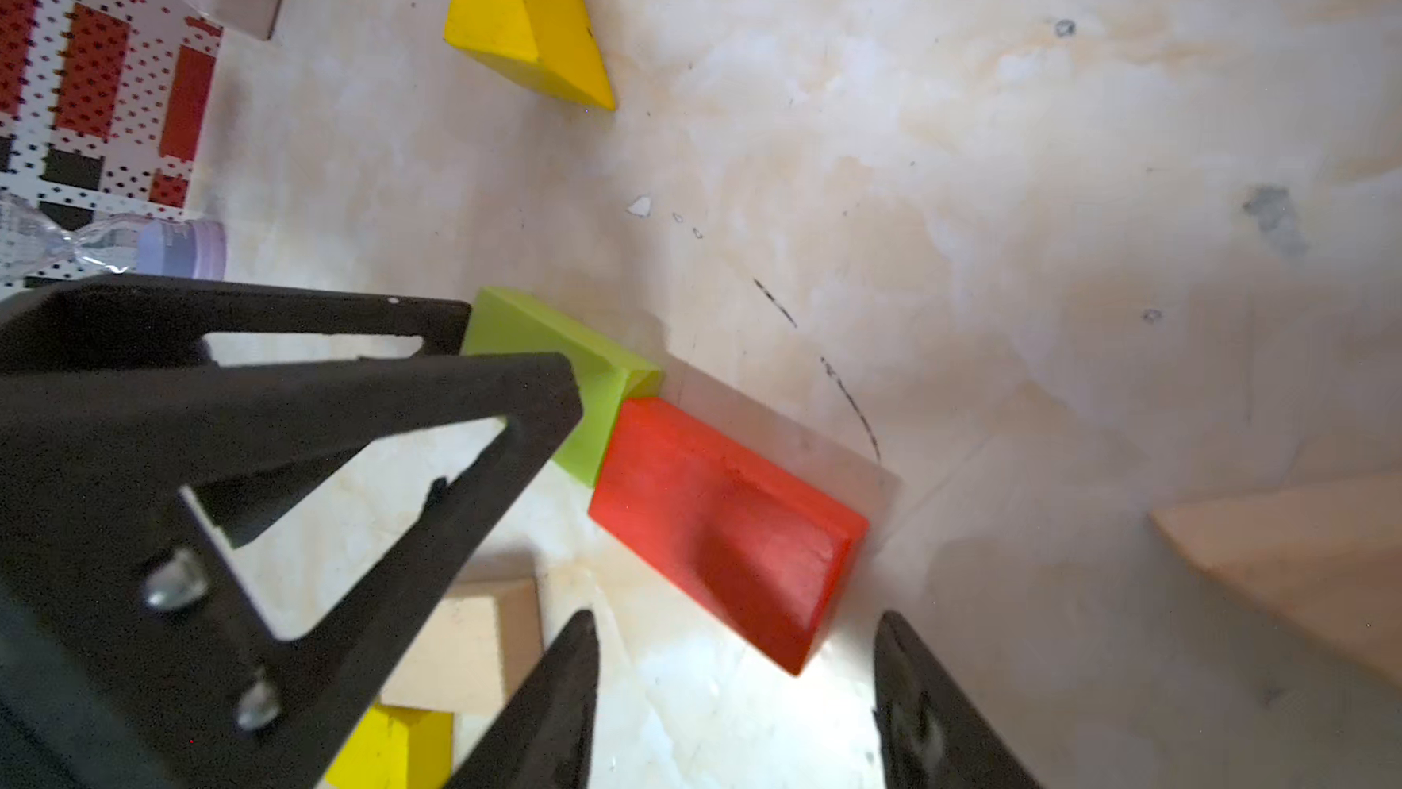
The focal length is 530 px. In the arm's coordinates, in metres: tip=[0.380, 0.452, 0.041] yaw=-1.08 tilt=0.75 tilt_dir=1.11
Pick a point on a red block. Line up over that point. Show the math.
Red block: at (703, 510)
Where the gripper would land: (753, 629)
Gap right in the picture ≈ -0.011 m
Gap up in the picture ≈ 0.020 m
Picture right, in the arm's axes = (cos(yaw), sin(yaw)) = (cos(-1.08), sin(-1.08)) = (0.471, -0.882)
Picture up, in the arm's axes = (-sin(yaw), cos(yaw)) = (0.882, 0.471)
Move = gap right * picture right + gap up * picture up = -0.011 * (0.471, -0.882) + 0.020 * (0.882, 0.471) = (0.012, 0.019) m
Goal = tip + move = (0.380, 0.452) + (0.012, 0.019) = (0.392, 0.471) m
Distance to move = sqrt(0.012^2 + 0.019^2) = 0.022 m
Lined up already (within 0.02 m)? 0.022 >= 0.02, so no
